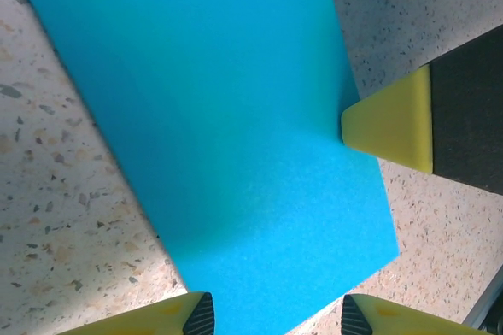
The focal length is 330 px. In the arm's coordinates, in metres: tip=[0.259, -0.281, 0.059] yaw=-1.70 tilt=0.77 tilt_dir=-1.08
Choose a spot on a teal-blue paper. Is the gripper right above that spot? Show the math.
Teal-blue paper: at (215, 86)
Going straight down, the gripper lands at: (209, 271)
Offset right in the image ≈ 0.002 m
Offset up in the image ≈ 0.069 m
Image right, in the arm's axes = (cos(yaw), sin(yaw)) = (cos(-1.70), sin(-1.70)) = (-0.129, -0.992)
Image up, in the arm's axes = (-sin(yaw), cos(yaw)) = (0.992, -0.129)
Move = offset right · image right + offset up · image up = 0.002 · (-0.129, -0.992) + 0.069 · (0.992, -0.129) = (0.068, -0.011) m
Target = tip + move = (0.259, -0.281) + (0.068, -0.011) = (0.327, -0.292) m
Distance to move = √(0.068² + (-0.011)²) = 0.069 m
Lined up (within 0.02 m)? 0.069 ≥ 0.02, so no
